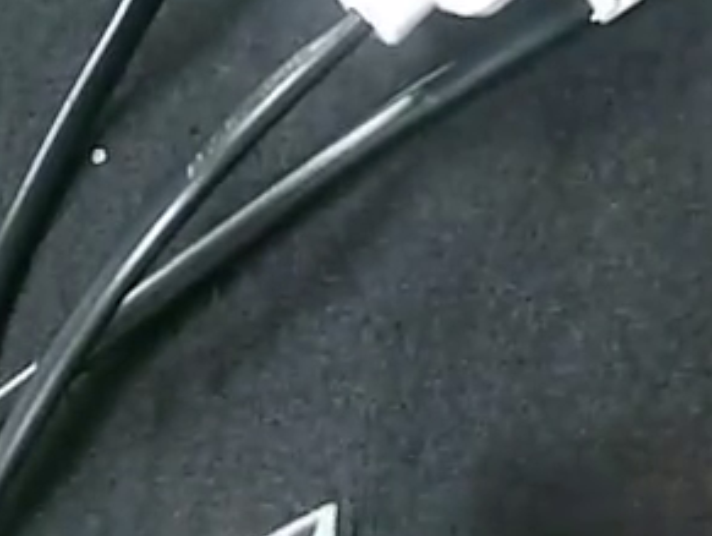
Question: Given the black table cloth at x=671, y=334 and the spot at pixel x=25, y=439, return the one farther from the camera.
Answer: spot at pixel x=25, y=439

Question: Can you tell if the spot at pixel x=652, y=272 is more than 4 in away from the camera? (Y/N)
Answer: Y.

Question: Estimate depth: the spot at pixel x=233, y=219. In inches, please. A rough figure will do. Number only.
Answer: 6

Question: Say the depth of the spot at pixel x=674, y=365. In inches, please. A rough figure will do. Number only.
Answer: 5

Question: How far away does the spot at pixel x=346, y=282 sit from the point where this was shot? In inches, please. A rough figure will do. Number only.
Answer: 6

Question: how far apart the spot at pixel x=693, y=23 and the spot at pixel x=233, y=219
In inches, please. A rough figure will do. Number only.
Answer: 3

